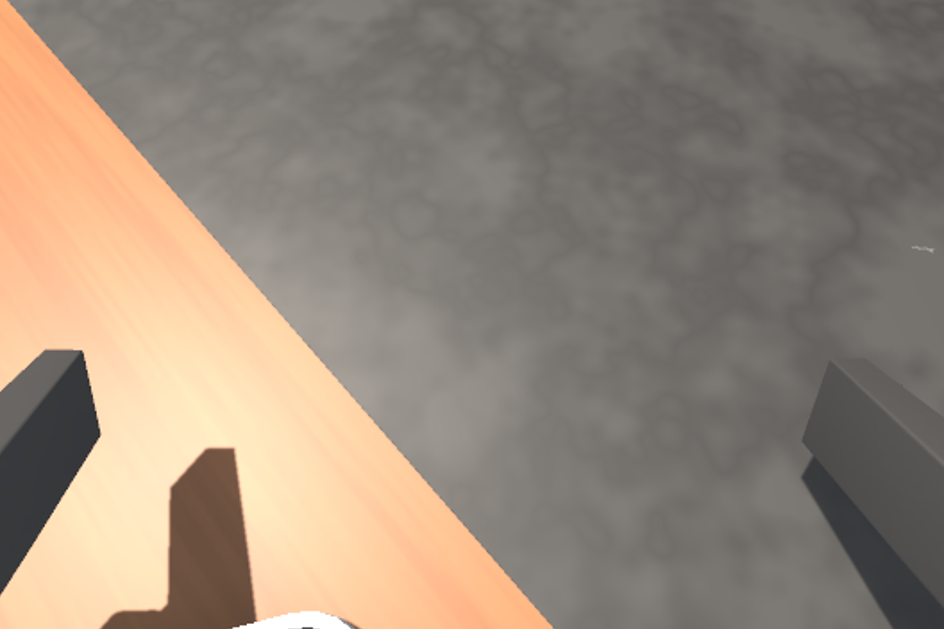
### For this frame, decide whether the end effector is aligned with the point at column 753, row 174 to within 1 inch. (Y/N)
N

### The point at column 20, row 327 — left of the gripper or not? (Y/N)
Y

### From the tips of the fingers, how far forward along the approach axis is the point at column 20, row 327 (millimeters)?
36 millimeters along the approach axis.

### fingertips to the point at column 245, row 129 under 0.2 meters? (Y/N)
Y

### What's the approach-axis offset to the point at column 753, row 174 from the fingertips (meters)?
About 0.058 meters along the axis.

